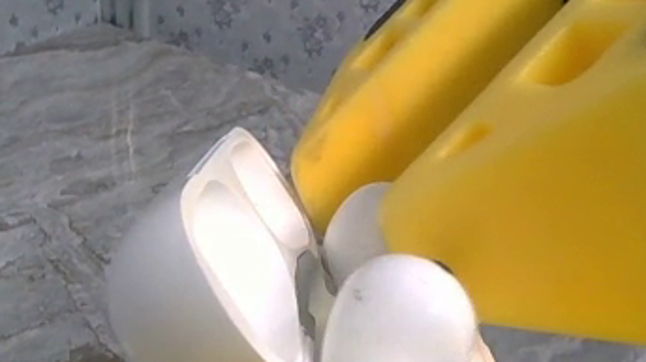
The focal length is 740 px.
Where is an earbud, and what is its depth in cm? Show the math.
Pixel: (402, 331)
Edges: (322, 337), (477, 337)
Apparent span = 477 - 322 = 155 px
True span ~ 1.5 cm
Distance = focal length * true span / apparent span = 740 * 1.5 / 155 = 7.2 cm
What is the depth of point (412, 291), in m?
0.069
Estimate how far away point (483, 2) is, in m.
0.123
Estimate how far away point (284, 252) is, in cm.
8.2
